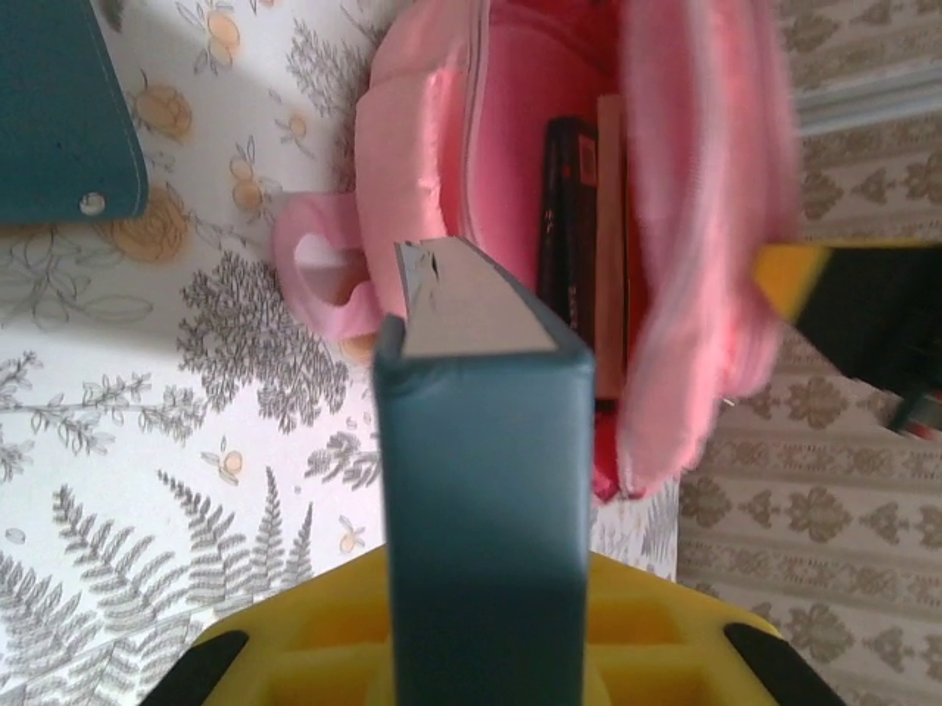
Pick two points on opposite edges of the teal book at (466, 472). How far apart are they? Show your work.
Actual size ≈ 1.7 cm
Edge pixels: (384, 472), (590, 472)
Size in pixels = 590 - 384 = 206 px
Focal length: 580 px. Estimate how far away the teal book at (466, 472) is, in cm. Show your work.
Depth = focal length * actual size / size in pixels = 580 * 1.7 / 206 = 4.8 cm
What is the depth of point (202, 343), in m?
0.204
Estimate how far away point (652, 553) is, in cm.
65.7
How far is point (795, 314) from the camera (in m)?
0.245
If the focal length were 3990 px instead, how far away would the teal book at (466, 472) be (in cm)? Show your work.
Depth = focal length * actual size / size in pixels = 3990 * 1.7 / 206 = 32.9 cm
